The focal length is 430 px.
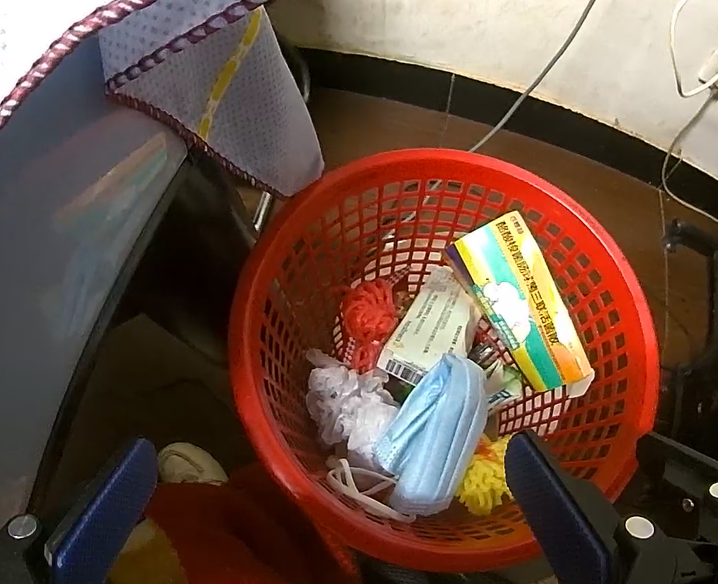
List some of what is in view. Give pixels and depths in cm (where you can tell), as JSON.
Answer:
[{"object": "white carton", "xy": [425, 330], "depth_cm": 23.3}, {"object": "yellow pompom", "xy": [481, 480], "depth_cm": 19.0}, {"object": "blue face mask", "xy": [432, 435], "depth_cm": 17.8}, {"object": "red mesh basket", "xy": [603, 260]}, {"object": "yellow-green box", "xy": [523, 302], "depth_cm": 23.6}]

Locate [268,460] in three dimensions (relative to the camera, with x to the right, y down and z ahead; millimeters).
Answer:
(-33, 63, 150)

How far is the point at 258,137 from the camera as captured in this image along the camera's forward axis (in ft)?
0.490

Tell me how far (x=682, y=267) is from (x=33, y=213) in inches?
45.29

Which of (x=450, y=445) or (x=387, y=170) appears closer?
(x=450, y=445)

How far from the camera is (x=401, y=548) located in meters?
0.136

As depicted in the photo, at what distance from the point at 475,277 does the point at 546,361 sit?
0.064 metres

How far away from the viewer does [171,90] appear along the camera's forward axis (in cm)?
10.3

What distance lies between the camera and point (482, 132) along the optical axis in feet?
3.205

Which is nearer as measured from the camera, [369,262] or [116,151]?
[116,151]

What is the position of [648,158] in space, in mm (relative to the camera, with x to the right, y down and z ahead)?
(727, -342, 860)

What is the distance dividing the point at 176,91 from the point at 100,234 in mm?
46

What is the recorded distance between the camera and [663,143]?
805mm

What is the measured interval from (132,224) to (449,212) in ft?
0.631

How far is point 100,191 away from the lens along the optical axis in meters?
0.093

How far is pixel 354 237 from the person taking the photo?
9.95 inches

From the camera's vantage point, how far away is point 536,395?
0.244 meters

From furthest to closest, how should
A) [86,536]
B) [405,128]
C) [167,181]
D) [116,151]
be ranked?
[405,128] → [167,181] → [116,151] → [86,536]
